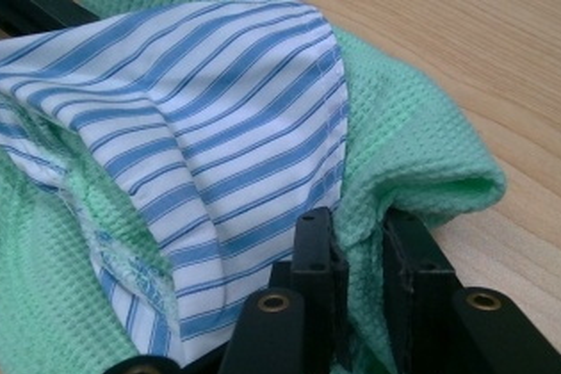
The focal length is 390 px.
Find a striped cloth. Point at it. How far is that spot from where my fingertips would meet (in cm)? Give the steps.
Where the fingertips would meet: pixel (352, 236), depth ≈ 11.2 cm
Striped cloth: pixel (195, 89), depth ≈ 10.4 cm
Ahead = object depth - fingertip depth = 10.4 - 11.2 = -0.8 cm
Right of the fingertips ≈ -4.3 cm
Down from the fingertips ≈ -4.0 cm
Distance = √(ahead² + right² + down²) = √((-0.8)² + (-4.3)² + (-4.0)²) = 5.9 cm
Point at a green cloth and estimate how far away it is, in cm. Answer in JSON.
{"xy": [422, 170], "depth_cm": 8.4}
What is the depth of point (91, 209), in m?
0.088
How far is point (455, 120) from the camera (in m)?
0.092
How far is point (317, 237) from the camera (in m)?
0.081
